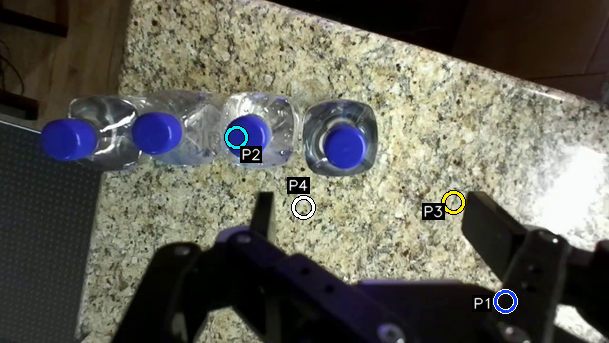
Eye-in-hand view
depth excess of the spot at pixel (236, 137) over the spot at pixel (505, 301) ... 16.6 cm
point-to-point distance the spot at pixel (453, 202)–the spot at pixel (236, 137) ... 30.6 cm
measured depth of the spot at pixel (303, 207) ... 44.0 cm
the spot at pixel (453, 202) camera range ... 43.3 cm
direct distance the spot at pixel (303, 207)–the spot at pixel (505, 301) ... 36.6 cm
